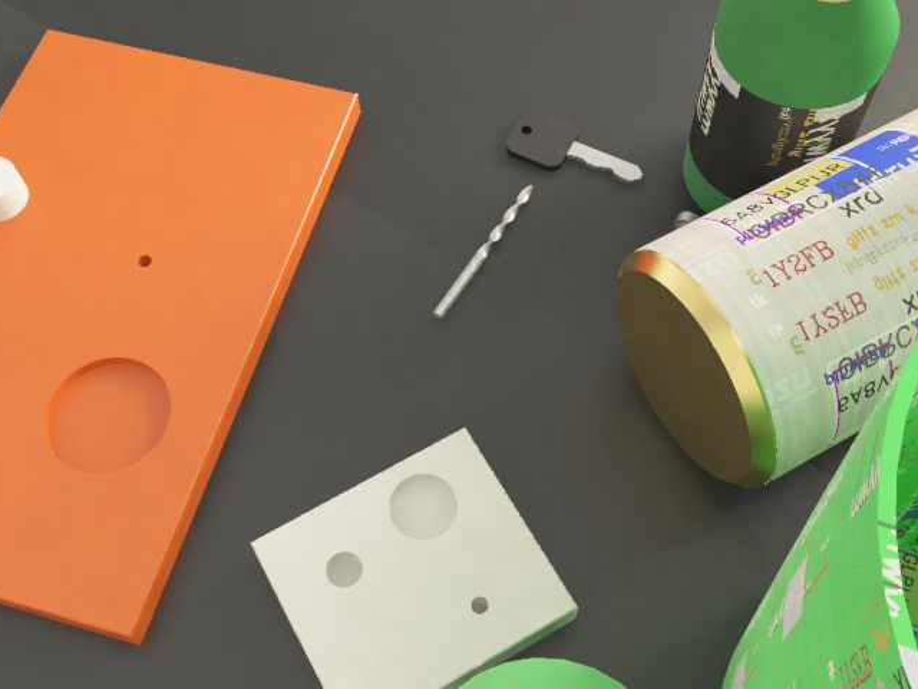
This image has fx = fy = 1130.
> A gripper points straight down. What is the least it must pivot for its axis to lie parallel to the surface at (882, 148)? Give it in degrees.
56 degrees
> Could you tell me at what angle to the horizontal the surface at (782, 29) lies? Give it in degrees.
60 degrees
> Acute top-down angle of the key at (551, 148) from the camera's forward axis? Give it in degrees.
59 degrees
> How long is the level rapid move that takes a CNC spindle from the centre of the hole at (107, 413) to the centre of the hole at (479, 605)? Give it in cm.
12.9 centimetres
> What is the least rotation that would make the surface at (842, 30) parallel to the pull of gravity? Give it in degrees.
30 degrees
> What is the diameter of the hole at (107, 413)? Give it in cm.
3.9 centimetres
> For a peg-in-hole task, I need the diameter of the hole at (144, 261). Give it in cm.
0.5 centimetres
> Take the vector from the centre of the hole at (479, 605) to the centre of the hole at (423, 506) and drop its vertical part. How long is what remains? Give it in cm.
3.3 centimetres
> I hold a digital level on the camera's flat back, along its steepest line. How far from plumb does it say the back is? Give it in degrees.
62 degrees
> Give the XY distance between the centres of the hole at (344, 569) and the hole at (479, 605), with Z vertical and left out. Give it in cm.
4.0 centimetres
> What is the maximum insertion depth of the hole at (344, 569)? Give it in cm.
0.7 centimetres
